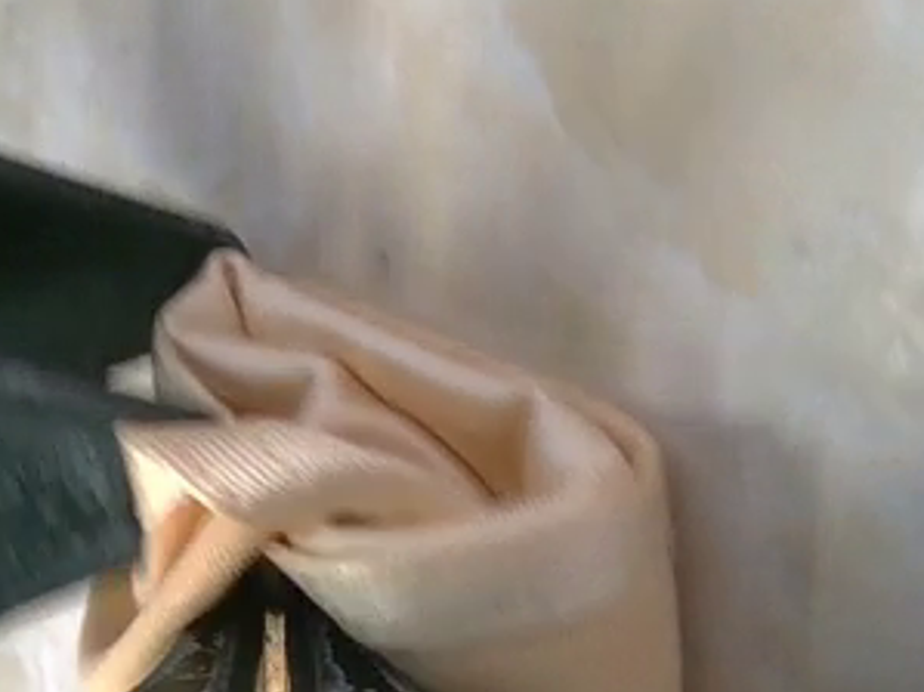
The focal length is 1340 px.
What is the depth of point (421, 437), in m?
0.121
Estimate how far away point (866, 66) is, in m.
0.085
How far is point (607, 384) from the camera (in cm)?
11.3
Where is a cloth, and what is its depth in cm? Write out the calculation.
Location: (406, 471)
Opposite edges: (130, 470), (674, 623)
Size in the image = √((674 − 130)² + (623 − 470)²) = 565 px
True size ≈ 5.0 cm
Distance from the camera = focal length × true size / size in the image = 1340 × 5.0 / 565 = 11.9 cm
